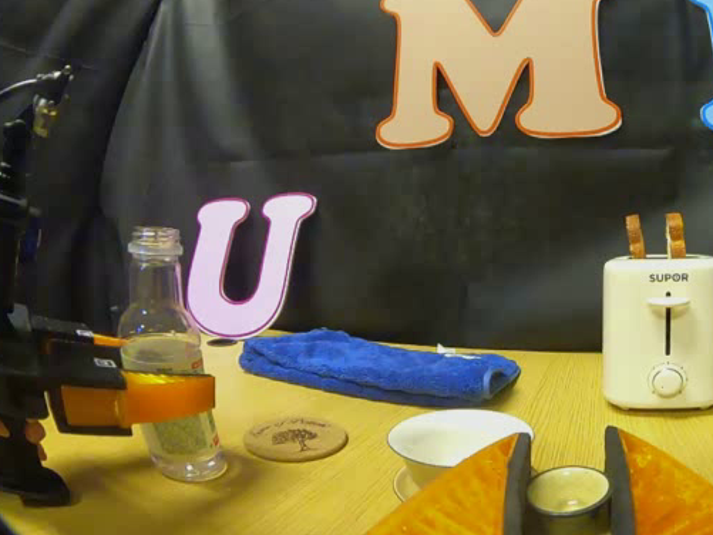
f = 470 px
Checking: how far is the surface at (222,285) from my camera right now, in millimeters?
973 millimeters
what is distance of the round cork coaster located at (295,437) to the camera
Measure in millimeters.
414 millimeters
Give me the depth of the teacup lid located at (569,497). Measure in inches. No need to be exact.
4 inches
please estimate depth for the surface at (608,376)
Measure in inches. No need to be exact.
17 inches
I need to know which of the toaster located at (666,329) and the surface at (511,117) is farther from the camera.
The surface at (511,117)
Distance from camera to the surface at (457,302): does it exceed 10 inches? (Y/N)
Y
